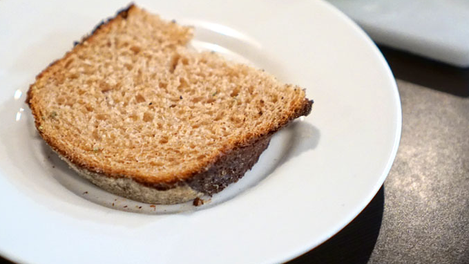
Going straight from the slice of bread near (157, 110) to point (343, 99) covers 6.5 centimetres.
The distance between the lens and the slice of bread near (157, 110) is 30.6 centimetres.
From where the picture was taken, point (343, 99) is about 31.3 centimetres away.
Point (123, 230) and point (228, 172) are 4.1 centimetres apart.
